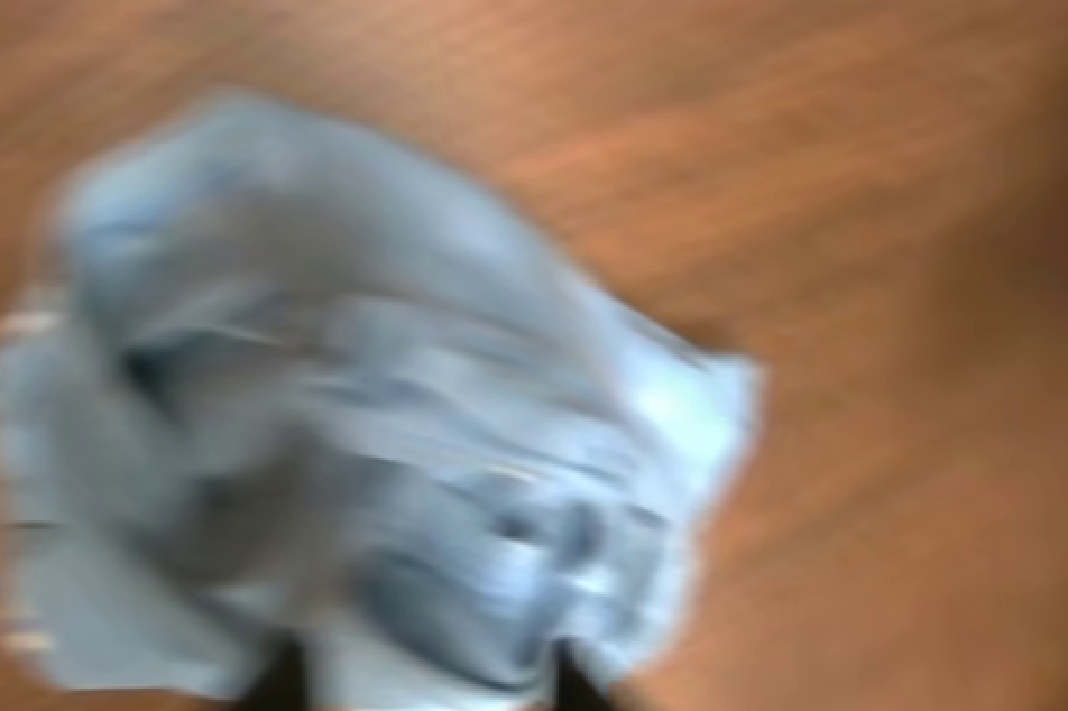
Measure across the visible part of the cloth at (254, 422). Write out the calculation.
True size ≈ 27.7 cm
Edges: (6, 327), (689, 589)
Size in the image = sqrt((689 - 6)^2 + (589 - 327)^2) = 732 px
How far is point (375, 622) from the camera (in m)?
0.26
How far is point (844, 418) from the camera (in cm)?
29.3
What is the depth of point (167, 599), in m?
0.25
